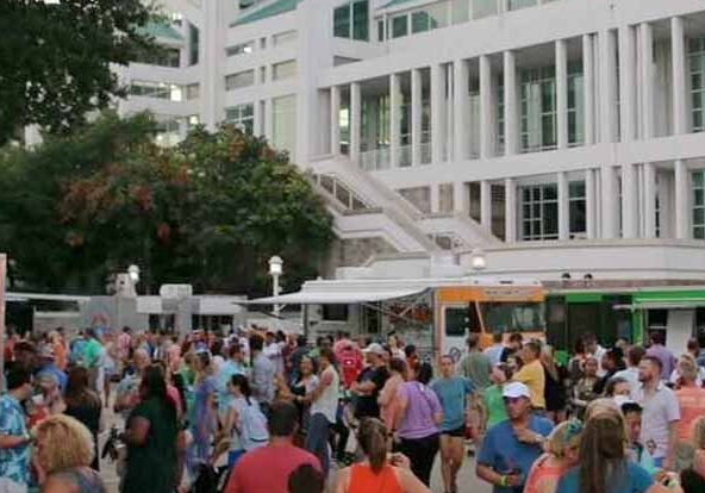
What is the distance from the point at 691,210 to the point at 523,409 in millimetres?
39105

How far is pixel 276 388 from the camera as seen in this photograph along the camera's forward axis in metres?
16.7

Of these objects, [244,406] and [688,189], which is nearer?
[244,406]

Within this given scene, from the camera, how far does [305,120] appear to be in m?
60.4

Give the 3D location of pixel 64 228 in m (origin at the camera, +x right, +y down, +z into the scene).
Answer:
(-11.39, -0.77, 56.82)

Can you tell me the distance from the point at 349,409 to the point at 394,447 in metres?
5.44

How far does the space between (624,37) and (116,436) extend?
117ft

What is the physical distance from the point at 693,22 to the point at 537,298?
61.8ft

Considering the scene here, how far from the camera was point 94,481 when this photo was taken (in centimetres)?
748

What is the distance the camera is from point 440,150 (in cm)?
5508

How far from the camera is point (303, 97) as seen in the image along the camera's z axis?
6052 centimetres

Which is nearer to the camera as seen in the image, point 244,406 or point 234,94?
point 244,406

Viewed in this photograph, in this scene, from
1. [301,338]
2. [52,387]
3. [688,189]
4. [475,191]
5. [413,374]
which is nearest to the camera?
[52,387]

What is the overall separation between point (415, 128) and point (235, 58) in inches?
521

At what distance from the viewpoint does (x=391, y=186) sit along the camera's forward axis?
5710 centimetres

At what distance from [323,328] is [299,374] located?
19175mm

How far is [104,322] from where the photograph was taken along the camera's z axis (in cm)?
3825

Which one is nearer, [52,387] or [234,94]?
[52,387]

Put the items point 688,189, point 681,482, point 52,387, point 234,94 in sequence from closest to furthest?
point 681,482 < point 52,387 < point 688,189 < point 234,94

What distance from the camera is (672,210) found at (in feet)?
157

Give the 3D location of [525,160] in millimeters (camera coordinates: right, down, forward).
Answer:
(6349, -3160, 51215)

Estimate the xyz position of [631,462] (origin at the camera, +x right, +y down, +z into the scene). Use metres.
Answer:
(1.50, 1.15, 7.55)

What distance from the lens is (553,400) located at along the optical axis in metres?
19.1
